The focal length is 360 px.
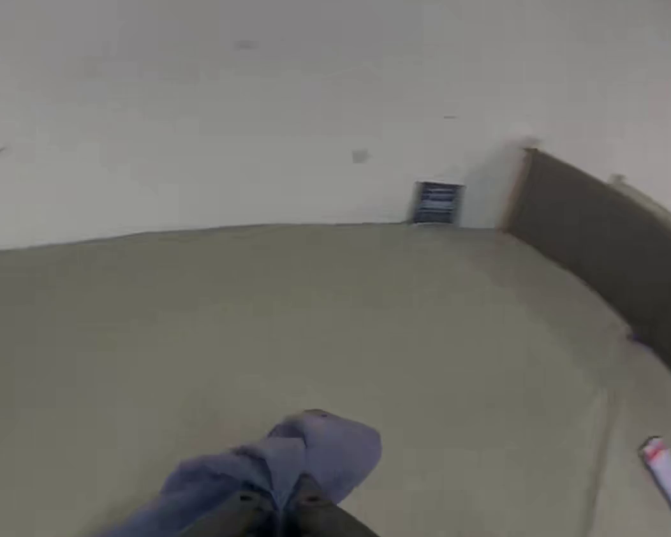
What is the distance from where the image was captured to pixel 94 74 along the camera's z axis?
41.6cm

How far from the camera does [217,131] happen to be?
53.9cm

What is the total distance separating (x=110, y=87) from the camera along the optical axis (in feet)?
1.44

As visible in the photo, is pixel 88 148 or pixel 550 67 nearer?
pixel 88 148

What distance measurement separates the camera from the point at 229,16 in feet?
1.47

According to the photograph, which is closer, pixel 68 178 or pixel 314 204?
pixel 68 178

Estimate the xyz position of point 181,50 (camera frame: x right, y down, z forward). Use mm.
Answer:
(-212, -337, 451)

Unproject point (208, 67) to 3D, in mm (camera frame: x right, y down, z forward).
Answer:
(-179, -314, 481)

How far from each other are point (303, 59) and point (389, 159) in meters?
0.24

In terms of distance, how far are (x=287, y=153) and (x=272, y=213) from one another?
0.12 metres

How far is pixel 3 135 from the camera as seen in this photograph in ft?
1.29

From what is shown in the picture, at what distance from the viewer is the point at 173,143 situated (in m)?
0.52

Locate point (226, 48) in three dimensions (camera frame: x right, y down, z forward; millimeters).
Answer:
(-149, -342, 475)

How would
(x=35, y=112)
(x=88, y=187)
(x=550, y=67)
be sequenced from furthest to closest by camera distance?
(x=550, y=67) → (x=88, y=187) → (x=35, y=112)

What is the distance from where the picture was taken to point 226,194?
601 millimetres

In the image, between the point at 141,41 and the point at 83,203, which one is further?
the point at 83,203

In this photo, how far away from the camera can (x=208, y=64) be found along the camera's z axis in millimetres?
479

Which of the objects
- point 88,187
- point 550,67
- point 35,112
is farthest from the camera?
point 550,67

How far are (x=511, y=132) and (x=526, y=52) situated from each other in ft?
0.60

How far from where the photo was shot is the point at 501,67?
0.63 metres

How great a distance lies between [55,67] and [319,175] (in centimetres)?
48.0

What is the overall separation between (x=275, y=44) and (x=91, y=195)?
38.6 centimetres

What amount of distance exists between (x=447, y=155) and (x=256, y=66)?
40.0 centimetres
